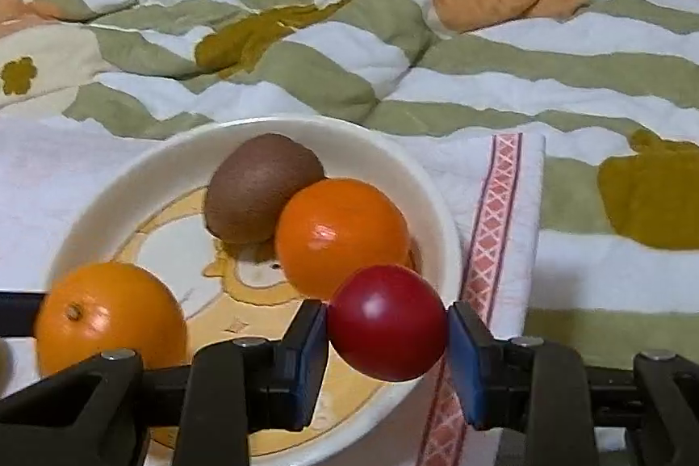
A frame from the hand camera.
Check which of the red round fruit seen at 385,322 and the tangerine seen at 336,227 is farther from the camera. The tangerine.
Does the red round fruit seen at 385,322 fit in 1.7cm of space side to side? Nope.
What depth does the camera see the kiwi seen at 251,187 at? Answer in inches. 11.0in.
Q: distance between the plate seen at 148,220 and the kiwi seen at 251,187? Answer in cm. 7.6cm.
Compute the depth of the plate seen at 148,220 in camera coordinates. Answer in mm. 312mm.
